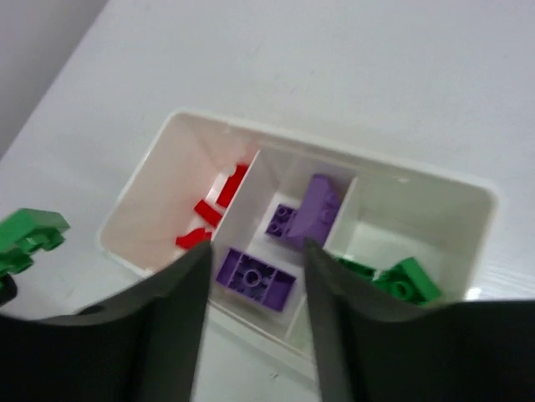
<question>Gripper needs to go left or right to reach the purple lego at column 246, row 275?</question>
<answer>Left</answer>
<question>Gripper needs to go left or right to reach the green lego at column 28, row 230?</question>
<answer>Left</answer>
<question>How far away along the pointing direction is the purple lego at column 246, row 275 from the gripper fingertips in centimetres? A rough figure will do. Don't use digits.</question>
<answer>Four centimetres</answer>
